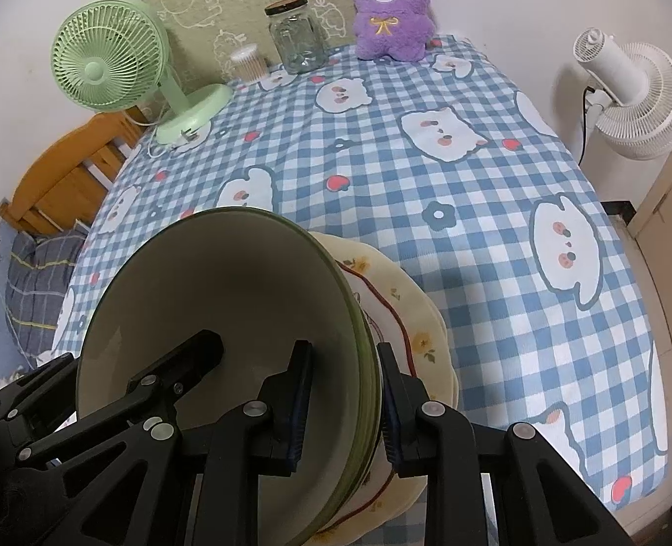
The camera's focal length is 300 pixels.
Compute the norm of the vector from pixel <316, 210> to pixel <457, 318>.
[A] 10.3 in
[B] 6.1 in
B
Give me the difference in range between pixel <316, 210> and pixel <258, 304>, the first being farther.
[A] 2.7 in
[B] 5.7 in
B
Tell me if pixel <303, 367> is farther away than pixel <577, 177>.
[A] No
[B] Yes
A
